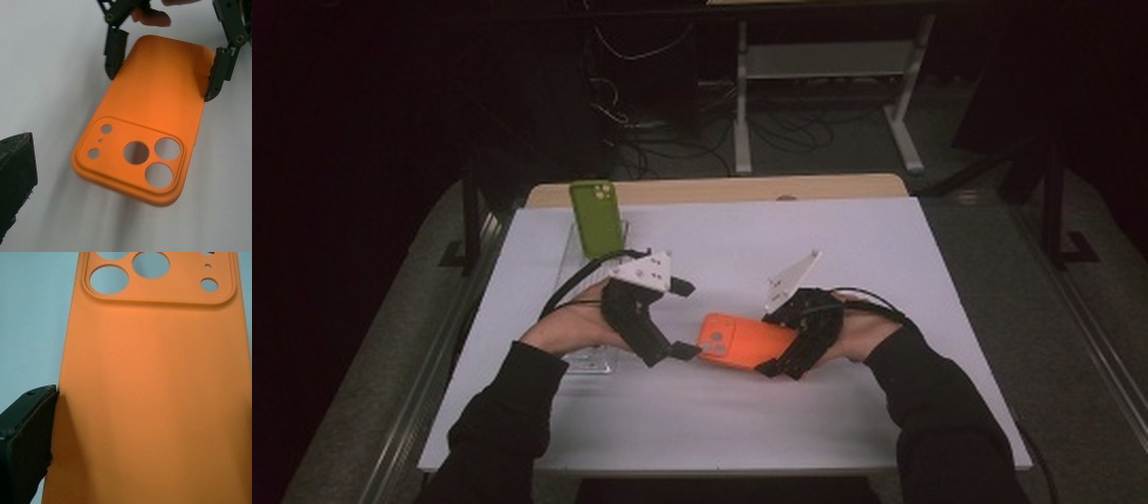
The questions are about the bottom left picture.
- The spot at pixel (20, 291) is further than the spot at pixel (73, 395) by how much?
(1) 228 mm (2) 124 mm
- (2) 124 mm
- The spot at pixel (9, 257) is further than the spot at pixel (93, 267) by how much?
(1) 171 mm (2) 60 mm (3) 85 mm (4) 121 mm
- (4) 121 mm
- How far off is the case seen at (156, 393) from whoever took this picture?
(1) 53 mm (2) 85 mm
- (2) 85 mm
